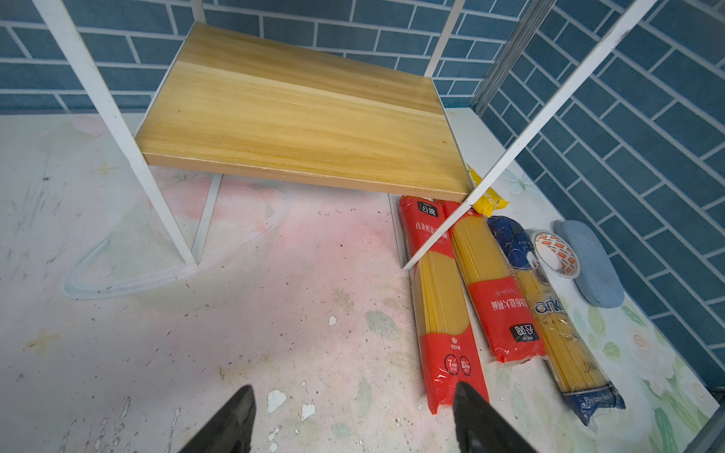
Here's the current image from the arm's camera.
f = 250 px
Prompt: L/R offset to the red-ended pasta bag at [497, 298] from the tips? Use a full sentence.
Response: The lateral offset of the red-ended pasta bag at [497, 298] from the gripper fingertips is 20 centimeters right.

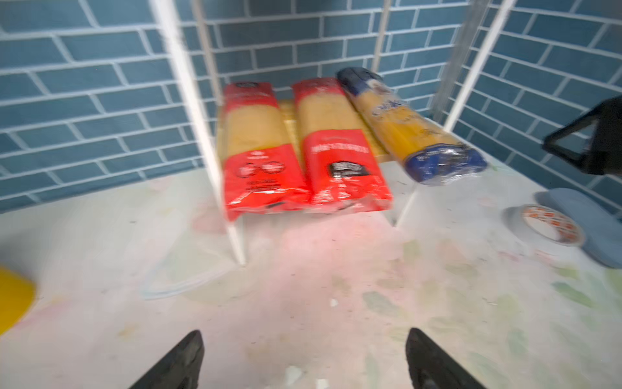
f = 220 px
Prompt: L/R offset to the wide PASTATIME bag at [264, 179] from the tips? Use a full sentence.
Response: The lateral offset of the wide PASTATIME bag at [264, 179] from the gripper fingertips is 4 centimeters left.

